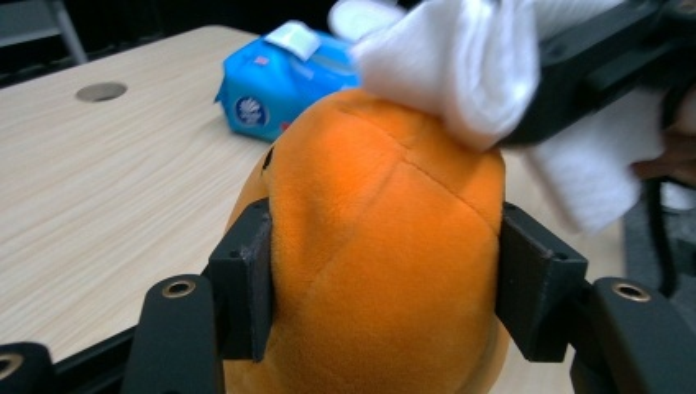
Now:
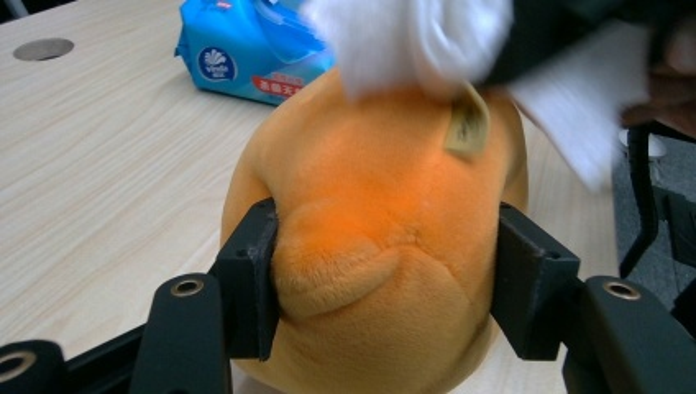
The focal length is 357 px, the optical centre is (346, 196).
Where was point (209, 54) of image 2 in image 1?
[245, 102]
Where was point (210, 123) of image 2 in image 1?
[241, 164]
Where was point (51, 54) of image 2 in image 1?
[107, 96]
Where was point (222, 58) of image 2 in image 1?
[256, 106]
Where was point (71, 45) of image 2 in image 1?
[124, 88]
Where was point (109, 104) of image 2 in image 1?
[153, 142]
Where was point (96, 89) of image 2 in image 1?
[142, 128]
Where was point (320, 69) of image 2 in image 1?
hidden
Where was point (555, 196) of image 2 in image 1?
hidden
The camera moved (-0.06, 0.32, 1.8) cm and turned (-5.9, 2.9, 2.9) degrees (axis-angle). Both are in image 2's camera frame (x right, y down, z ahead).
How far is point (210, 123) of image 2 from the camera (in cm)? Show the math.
Same point in image 1: (241, 164)
Lens distortion: small
With the camera's turn undone = (241, 164) rotated by (5.9, -2.9, -2.9) degrees = (217, 132)
Disparity in y = 132 - 123 = 9 px, too small to triangulate
Depth ~ 28.0 cm
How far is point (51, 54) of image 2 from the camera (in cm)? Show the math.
Same point in image 1: (107, 96)
Lens distortion: small
With the camera's turn undone = (107, 96) rotated by (5.9, -2.9, -2.9) degrees = (65, 64)
Disparity in x = 65 - 51 = 14 px
Pixels from centre = 65 - 346 = -281 px
Depth = (focal length * move right - pixels from centre * move ahead) / disparity = (357 * (-0.06) - (-281) * 1.8) / 14 = (-21.42 - (-505.8)) / 14 = 484.38 / 14 = 34.6 cm
